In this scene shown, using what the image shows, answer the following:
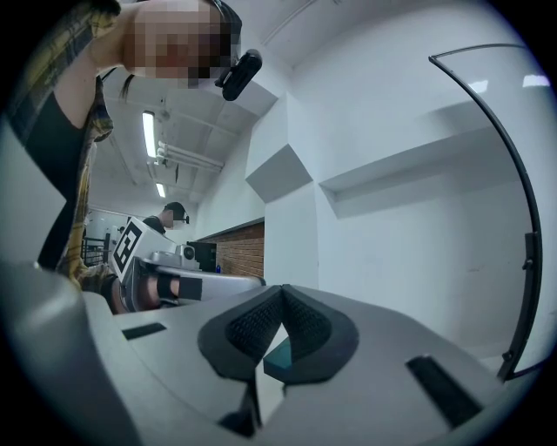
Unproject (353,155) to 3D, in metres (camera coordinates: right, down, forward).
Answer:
(0.292, -0.254, 0.454)

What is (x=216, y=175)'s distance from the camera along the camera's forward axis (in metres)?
2.585

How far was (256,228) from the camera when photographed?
1247 mm

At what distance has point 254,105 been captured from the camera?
0.744 meters

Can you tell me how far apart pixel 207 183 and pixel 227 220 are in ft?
7.146

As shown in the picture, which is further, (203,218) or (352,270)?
(203,218)

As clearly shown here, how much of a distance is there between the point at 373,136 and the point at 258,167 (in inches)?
21.70

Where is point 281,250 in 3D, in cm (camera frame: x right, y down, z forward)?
(0.8, 15.6, 65.5)

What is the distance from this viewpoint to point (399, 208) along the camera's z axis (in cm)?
42.5

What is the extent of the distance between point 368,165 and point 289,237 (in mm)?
457

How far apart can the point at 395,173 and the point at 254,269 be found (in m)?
1.235

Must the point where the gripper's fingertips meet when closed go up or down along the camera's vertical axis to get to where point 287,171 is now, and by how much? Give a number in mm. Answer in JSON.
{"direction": "up", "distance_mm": 283}

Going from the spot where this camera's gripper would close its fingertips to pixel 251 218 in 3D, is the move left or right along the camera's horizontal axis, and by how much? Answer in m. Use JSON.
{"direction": "left", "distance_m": 0.225}

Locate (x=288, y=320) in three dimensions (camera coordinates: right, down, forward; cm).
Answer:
(0.7, 8.2, 9.2)

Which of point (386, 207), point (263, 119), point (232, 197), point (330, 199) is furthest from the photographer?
point (232, 197)

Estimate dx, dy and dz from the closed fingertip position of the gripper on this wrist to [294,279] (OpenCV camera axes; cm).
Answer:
(7.2, 21.4, 45.2)

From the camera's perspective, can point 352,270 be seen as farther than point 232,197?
No

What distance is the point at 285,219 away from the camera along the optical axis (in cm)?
67.5

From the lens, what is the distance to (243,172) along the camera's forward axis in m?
1.406

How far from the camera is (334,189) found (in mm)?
633

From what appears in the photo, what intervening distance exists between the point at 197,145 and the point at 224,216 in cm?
153.4

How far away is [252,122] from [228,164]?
30.42 inches

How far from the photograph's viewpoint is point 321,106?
610mm

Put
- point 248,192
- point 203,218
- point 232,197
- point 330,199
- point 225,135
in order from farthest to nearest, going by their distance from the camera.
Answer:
1. point 203,218
2. point 225,135
3. point 232,197
4. point 248,192
5. point 330,199

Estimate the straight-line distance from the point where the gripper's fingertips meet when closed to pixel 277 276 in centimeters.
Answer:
58.9

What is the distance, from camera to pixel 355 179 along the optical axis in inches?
20.41
